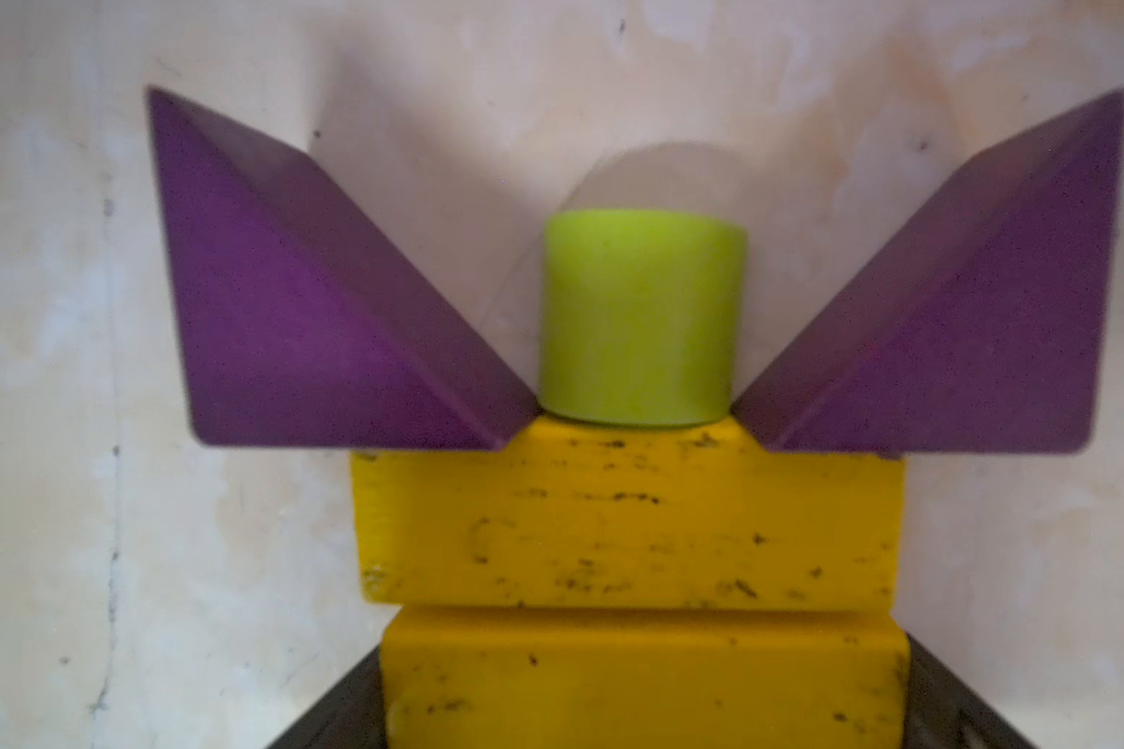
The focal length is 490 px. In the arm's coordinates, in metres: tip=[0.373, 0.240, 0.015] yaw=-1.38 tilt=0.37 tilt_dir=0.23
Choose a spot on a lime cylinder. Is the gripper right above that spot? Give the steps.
Lime cylinder: at (642, 273)
Spot straight below the gripper: (628, 676)
Error right in the picture ≈ 0.002 m
Error up in the picture ≈ 0.070 m
Picture right, in the arm's axes = (cos(yaw), sin(yaw)) = (cos(-1.38), sin(-1.38)) = (0.190, -0.982)
Picture up, in the arm's axes = (-sin(yaw), cos(yaw)) = (0.982, 0.190)
Move = error right × picture right + error up × picture up = 0.002 × (0.190, -0.982) + 0.070 × (0.982, 0.190) = (0.069, 0.011) m
New position = tip + move = (0.373, 0.240) + (0.069, 0.011) = (0.442, 0.251) m
Length of the move = √(0.069² + 0.011²) = 0.070 m
Lined up (within 0.02 m)? 0.070 ≥ 0.02, so no
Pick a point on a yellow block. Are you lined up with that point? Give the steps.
Yellow block: at (531, 700)
Spot straight below the gripper: (628, 676)
Error right in the picture ≈ -0.016 m
Error up in the picture ≈ 0.005 m (as if seen from straight overhead; perspective puts the point's pixel below the landing spot)
Picture right, in the arm's axes = (cos(yaw), sin(yaw)) = (cos(-1.38), sin(-1.38)) = (0.190, -0.982)
Picture up, in the arm's axes = (-sin(yaw), cos(yaw)) = (0.982, 0.190)
Move = error right × picture right + error up × picture up = -0.016 × (0.190, -0.982) + 0.005 × (0.982, 0.190) = (0.002, 0.017) m
New position = tip + move = (0.373, 0.240) + (0.002, 0.017) = (0.375, 0.257) m
Length of the move = √(0.002² + 0.017²) = 0.017 m
Lined up (within 0.02 m)? 0.017 < 0.02, so yes
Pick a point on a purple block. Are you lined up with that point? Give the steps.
Purple block: at (947, 355)
Spot straight below the gripper: (628, 676)
Error right in the picture ≈ 0.040 m
Error up in the picture ≈ 0.059 m
Picture right, in the arm's axes = (cos(yaw), sin(yaw)) = (cos(-1.38), sin(-1.38)) = (0.190, -0.982)
Picture up, in the arm's axes = (-sin(yaw), cos(yaw)) = (0.982, 0.190)
Move = error right × picture right + error up × picture up = 0.040 × (0.190, -0.982) + 0.059 × (0.982, 0.190) = (0.066, -0.028) m
New position = tip + move = (0.373, 0.240) + (0.066, -0.028) = (0.439, 0.212) m
Length of the move = √(0.066² + (-0.028)²) = 0.072 m
Lined up (within 0.02 m)? 0.072 ≥ 0.02, so no
